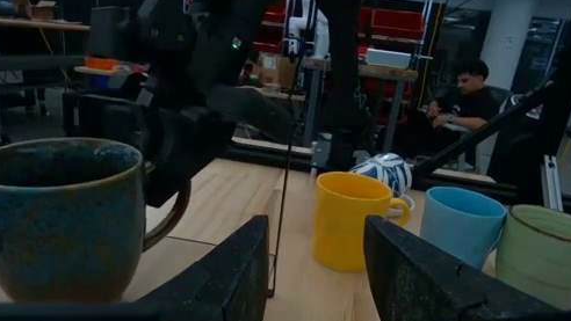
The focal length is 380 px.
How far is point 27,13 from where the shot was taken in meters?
3.872

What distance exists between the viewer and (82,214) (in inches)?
8.47

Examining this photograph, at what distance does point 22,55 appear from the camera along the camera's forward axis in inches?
150.87

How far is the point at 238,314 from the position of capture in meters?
0.065

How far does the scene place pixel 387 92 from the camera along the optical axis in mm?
2952

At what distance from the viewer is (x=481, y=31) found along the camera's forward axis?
177.26 inches

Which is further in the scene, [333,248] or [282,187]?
[282,187]

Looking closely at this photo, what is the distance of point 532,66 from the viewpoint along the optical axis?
14.824 feet

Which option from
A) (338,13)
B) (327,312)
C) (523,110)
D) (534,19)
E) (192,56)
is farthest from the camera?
(534,19)

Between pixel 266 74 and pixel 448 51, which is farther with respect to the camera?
pixel 448 51

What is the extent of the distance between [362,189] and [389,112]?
7.866 feet

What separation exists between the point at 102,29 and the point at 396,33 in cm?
362.7

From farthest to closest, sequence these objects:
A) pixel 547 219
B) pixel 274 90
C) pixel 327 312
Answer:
1. pixel 274 90
2. pixel 547 219
3. pixel 327 312

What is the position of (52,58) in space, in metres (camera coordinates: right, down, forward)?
(-2.331, -1.022, 3.782)

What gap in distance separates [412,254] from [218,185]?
55.4 cm

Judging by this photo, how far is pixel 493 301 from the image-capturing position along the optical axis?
0.059m

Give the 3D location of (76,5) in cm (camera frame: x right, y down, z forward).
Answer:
(-233.2, -173.0, 421.3)

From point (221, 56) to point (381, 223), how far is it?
21.9 centimetres

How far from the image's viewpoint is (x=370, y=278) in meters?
0.099

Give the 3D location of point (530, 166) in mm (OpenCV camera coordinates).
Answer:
(511, 12, 770)

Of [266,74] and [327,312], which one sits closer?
[327,312]

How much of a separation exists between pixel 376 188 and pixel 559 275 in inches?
8.29

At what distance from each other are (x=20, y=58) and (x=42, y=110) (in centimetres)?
117.4
